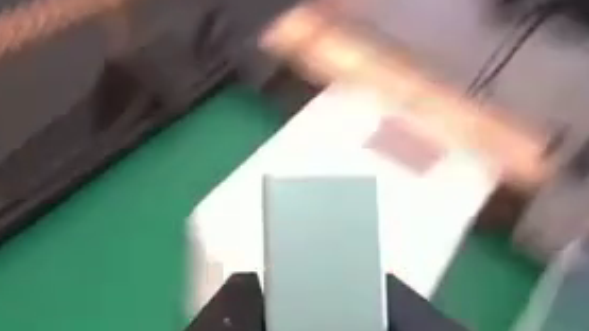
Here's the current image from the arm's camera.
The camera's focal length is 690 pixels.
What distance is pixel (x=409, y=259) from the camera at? I'd say 0.429m.
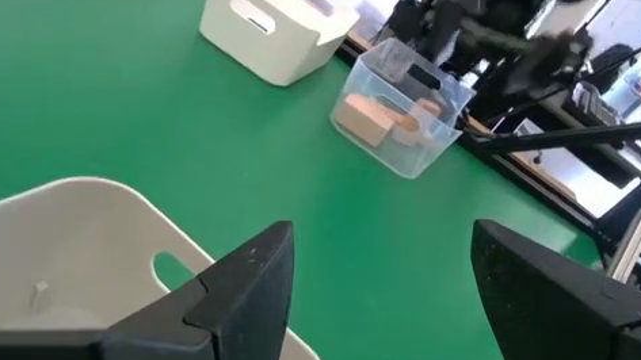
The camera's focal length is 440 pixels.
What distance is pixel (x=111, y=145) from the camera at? I'd say 0.320m.
